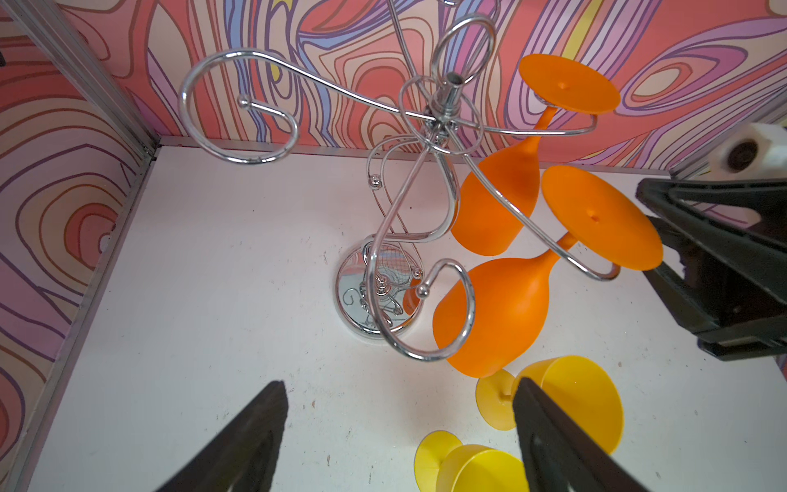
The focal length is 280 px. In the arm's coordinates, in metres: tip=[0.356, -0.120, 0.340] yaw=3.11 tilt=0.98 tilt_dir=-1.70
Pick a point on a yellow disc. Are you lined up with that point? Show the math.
Yellow disc: pixel (496, 407)
Where the gripper would land if it went straight down: (357, 404)
Offset right in the image ≈ 0.199 m
Offset up in the image ≈ -0.004 m
Image right, in the arm's axes = (cos(yaw), sin(yaw)) = (cos(3.11), sin(3.11)) = (-1.000, 0.032)
Image up, in the arm's axes = (-sin(yaw), cos(yaw)) = (-0.032, -1.000)
Move = offset right × image right + offset up × image up = 0.199 × (-1.000, 0.032) + (-0.004) × (-0.032, -1.000) = (-0.199, 0.010) m
Target = tip + move = (0.356, -0.120) + (-0.199, 0.010) = (0.157, -0.110) m
Distance to move = √((-0.199)² + 0.010²) = 0.199 m
Lined up (within 0.02 m)? 0.199 ≥ 0.02, so no
